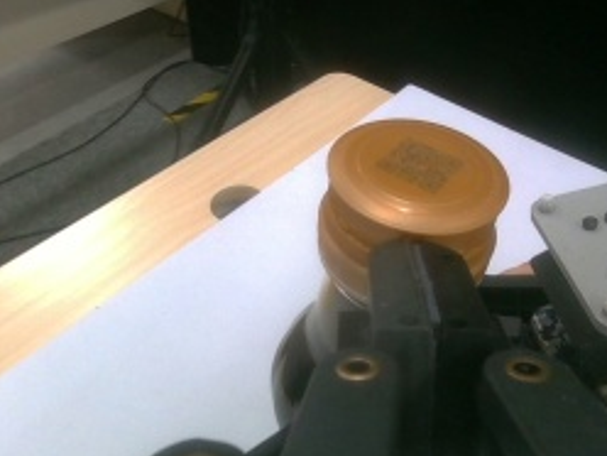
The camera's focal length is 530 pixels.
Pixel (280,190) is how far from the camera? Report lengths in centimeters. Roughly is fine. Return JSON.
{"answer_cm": 47}
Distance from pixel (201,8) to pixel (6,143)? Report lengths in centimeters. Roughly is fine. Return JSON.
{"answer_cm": 68}
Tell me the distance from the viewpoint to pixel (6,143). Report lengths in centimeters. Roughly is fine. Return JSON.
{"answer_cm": 162}
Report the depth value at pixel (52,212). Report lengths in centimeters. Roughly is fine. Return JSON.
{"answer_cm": 144}
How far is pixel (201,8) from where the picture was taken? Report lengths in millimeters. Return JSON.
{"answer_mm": 1644}
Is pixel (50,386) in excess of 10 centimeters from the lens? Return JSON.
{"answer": true}
